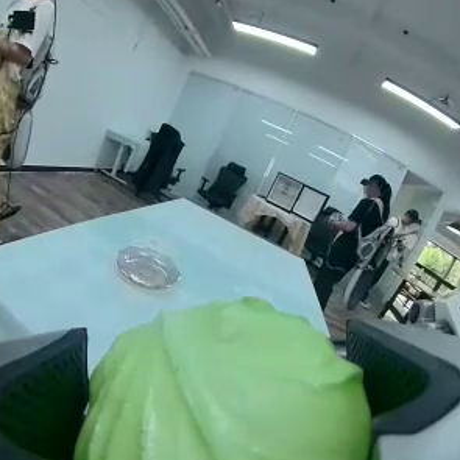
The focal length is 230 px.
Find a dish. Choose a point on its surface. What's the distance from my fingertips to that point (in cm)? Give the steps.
Where the fingertips would meet: pixel (231, 324), depth: about 11.0 cm
Dish: pixel (150, 268), depth: about 56.3 cm
Ahead = object depth - fingertip depth = 56.3 - 11.0 = 45.3 cm
Right of the fingertips: about -16.8 cm
Down from the fingertips: about 7.6 cm
Straight-line distance = sqrt(ahead^2 + right^2 + down^2) = sqrt(45.3^2 + (-16.8)^2 + 7.6^2) = 48.9 cm
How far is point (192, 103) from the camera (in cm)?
434.4
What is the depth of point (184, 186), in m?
4.564
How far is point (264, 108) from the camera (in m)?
4.057
